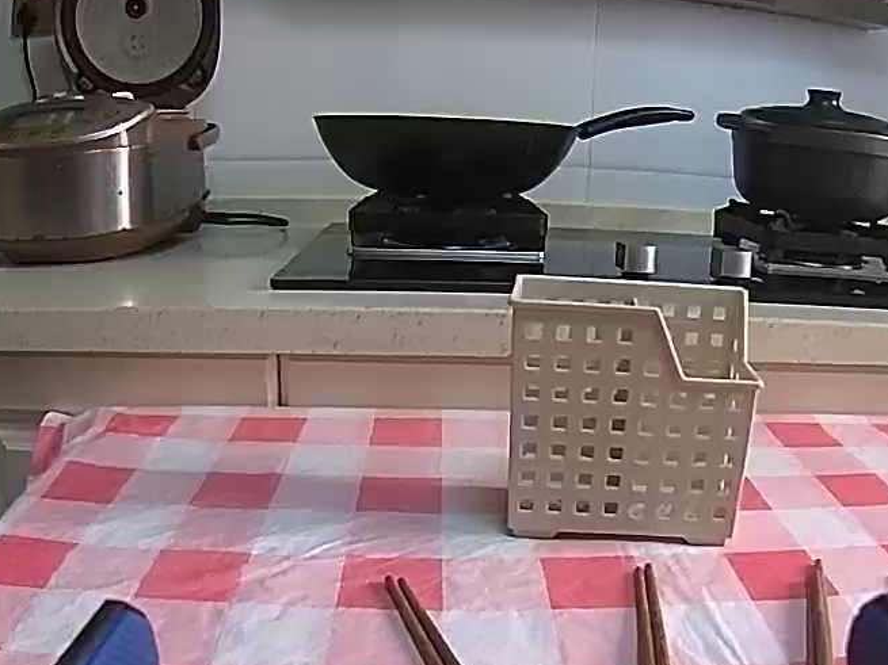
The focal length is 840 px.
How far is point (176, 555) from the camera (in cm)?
45.7
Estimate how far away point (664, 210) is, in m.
1.263
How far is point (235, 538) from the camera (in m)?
0.482
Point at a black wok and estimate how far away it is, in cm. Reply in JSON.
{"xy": [412, 157], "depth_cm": 85.5}
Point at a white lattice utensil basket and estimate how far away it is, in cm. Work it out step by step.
Position in the image: (631, 402)
Edge pixels: (512, 404), (753, 416)
Span in pixels = √((753 − 512)² + (416 − 404)²) = 241 px
Physical span ≈ 14.0 cm
Depth = focal length × physical span / span in pixels = 840 × 14.0 / 241 = 48.8 cm
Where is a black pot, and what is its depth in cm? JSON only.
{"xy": [812, 164], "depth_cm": 89.3}
